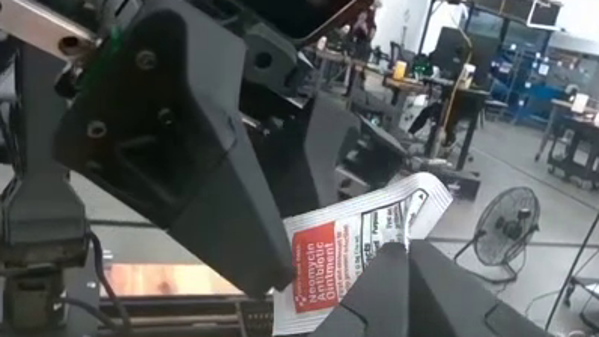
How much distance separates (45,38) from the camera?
0.463 feet

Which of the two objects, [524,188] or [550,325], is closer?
[550,325]

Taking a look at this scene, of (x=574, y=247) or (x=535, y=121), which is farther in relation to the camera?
(x=535, y=121)

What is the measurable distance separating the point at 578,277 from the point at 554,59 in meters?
2.918

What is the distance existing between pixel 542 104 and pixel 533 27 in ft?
2.671

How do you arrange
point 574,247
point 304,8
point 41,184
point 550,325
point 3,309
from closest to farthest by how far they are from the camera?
point 304,8 → point 41,184 → point 3,309 → point 550,325 → point 574,247

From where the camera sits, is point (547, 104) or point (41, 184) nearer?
point (41, 184)

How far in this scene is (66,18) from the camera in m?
0.147

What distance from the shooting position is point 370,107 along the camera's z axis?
5.137 m

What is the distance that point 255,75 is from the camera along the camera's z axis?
0.184m

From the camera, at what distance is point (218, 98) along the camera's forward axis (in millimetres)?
137

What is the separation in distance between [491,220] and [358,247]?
3008 mm

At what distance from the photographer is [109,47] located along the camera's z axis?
13.7 cm

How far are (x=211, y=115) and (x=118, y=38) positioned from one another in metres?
0.033

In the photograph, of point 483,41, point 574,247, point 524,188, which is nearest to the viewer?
point 524,188

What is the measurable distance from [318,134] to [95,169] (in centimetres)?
7.0

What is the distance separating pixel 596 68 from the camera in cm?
469.6

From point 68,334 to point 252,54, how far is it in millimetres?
480

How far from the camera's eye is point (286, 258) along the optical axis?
4.55 inches

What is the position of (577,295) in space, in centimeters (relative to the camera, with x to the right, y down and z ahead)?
(169.7, 77.9, 277.1)

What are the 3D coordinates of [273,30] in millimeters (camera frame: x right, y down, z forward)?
(-9, -51, 185)

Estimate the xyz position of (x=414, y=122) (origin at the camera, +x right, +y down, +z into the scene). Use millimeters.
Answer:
(1176, -467, 4864)

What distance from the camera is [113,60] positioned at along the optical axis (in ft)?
0.442
